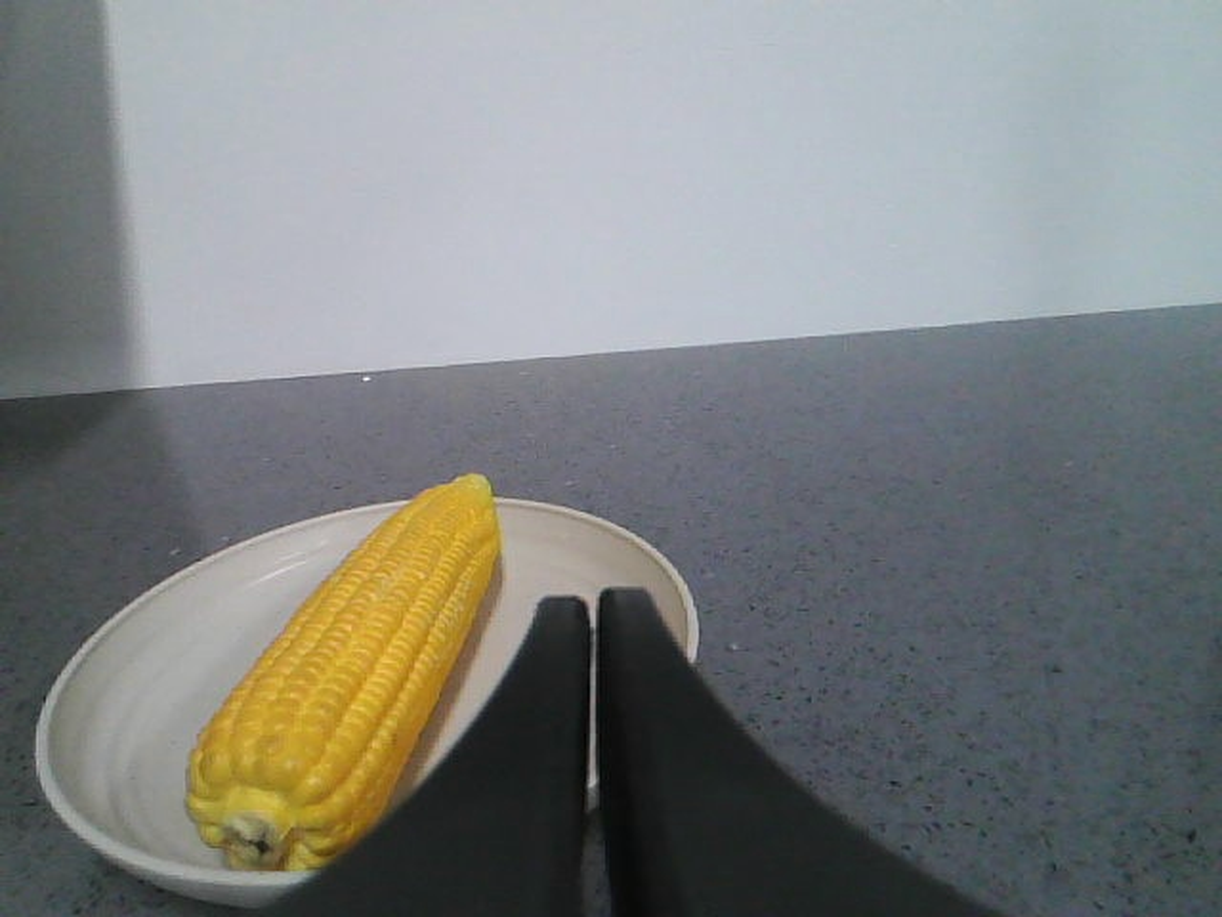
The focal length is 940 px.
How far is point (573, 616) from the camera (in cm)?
10.8
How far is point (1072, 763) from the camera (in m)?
0.266
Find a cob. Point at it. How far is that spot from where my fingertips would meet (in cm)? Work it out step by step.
Where the fingertips would meet: pixel (596, 651), depth ~ 12.0 cm
Cob: pixel (298, 759), depth ~ 22.3 cm
Ahead = object depth - fingertip depth = 22.3 - 12.0 = 10.3 cm
Right of the fingertips ~ -7.0 cm
Down from the fingertips ~ 5.1 cm
Total distance = sqrt(ahead**2 + right**2 + down**2) = sqrt(10.3**2 + (-7.0)**2 + 5.1**2) = 13.5 cm
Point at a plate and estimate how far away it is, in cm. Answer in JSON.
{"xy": [128, 705], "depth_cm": 28.1}
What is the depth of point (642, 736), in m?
0.083
